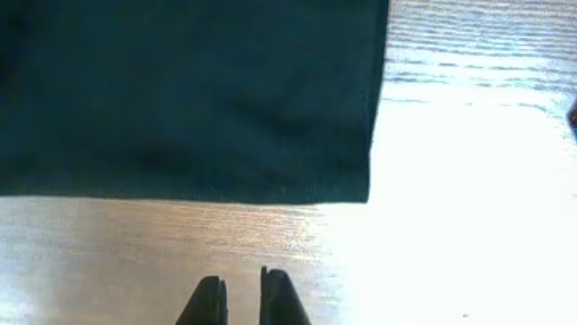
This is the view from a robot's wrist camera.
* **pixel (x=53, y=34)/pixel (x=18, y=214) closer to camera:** pixel (x=53, y=34)
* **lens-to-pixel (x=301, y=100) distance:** 24.1 cm
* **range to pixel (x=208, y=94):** 23.8 cm
